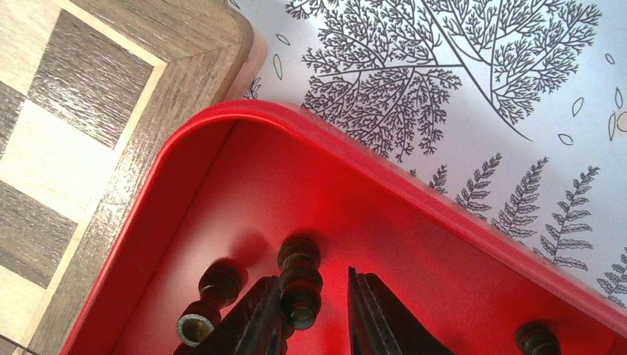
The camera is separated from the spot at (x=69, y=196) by 0.105 metres.
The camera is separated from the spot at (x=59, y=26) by 0.094 metres.
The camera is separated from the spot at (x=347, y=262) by 0.130 metres.
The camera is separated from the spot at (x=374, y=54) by 0.116 metres.
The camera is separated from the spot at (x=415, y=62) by 0.116 metres.
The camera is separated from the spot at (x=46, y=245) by 0.110 metres.
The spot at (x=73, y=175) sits 0.104 metres from the camera.
